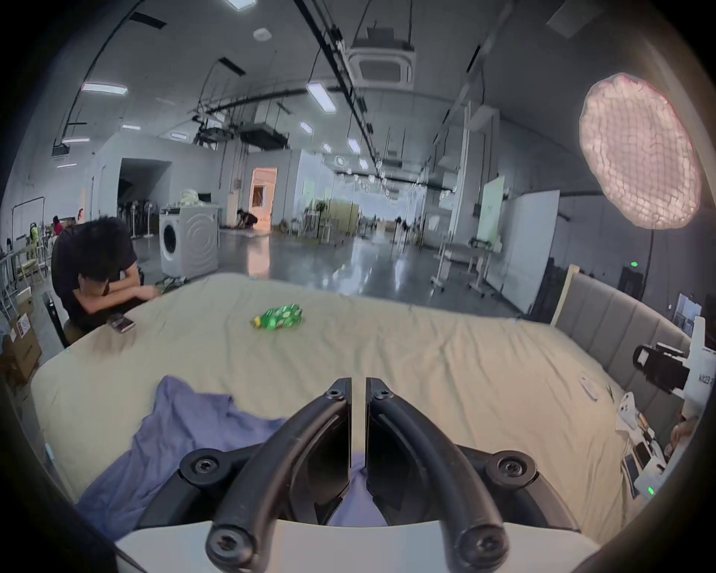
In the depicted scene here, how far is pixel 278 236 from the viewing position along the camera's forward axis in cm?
573.5

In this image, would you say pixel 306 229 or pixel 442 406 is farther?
pixel 306 229

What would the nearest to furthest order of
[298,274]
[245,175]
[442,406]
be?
[442,406], [298,274], [245,175]

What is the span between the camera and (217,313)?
63.5 centimetres

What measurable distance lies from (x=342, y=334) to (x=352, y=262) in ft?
10.999

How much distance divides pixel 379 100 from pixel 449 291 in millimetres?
6000

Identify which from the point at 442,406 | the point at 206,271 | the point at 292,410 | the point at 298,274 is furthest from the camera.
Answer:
the point at 298,274

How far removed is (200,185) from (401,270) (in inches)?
266.76

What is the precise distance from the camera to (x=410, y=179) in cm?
670.6

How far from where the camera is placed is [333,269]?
3.406 meters

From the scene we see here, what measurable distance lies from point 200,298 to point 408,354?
2.649 feet

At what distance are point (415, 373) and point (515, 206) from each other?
386.7 centimetres

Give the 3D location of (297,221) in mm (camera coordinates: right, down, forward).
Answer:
(-1832, -1979, 6011)

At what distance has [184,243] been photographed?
1749 millimetres

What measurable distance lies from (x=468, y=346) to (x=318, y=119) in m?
7.631

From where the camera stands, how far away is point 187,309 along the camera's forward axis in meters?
0.606

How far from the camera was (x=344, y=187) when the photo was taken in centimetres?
689.7

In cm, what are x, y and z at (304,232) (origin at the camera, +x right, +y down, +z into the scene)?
(-161.0, -162.4, 607.4)

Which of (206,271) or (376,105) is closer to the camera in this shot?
(206,271)

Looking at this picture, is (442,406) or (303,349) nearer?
(442,406)

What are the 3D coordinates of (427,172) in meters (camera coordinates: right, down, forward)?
(2.409, -3.979, 6.454)

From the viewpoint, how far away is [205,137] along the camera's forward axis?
15.008 ft

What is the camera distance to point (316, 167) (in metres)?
6.627
